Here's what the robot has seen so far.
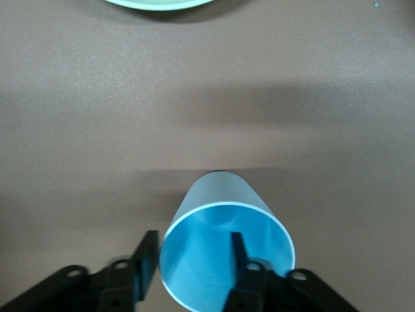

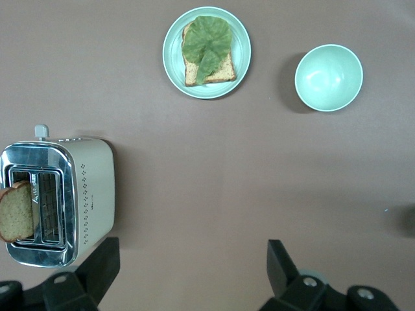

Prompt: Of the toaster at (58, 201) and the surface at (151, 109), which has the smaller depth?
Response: The toaster at (58, 201).

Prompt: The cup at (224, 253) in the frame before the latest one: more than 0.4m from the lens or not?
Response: No.

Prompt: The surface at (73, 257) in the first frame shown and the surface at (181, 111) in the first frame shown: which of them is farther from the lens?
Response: The surface at (73, 257) in the first frame shown.

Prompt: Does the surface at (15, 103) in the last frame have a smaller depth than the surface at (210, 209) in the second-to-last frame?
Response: No.

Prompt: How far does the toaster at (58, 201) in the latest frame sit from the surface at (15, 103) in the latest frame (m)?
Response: About 0.35m.

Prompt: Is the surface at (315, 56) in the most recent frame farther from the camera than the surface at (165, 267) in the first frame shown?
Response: Yes.

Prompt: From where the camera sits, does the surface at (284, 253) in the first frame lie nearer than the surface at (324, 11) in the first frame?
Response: Yes.

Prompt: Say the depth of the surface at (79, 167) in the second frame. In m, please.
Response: About 0.48m.

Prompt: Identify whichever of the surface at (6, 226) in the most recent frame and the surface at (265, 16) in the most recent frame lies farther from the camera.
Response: The surface at (265, 16) in the most recent frame.

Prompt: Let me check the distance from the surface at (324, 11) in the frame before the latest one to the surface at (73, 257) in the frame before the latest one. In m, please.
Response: About 0.29m.

